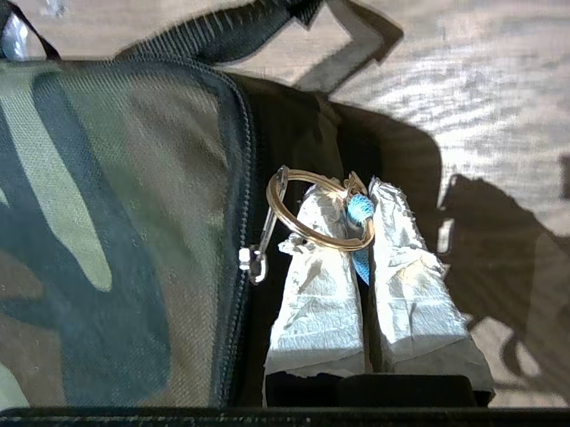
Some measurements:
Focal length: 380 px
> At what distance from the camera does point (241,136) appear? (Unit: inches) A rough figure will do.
about 5 inches
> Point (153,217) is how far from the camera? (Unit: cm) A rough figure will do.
about 13 centimeters
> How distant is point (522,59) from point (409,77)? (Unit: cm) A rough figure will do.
about 6 centimeters
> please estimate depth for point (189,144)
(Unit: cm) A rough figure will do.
about 12 centimeters
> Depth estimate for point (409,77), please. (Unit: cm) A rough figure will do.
about 24 centimeters
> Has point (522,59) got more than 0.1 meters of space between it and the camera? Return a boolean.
true
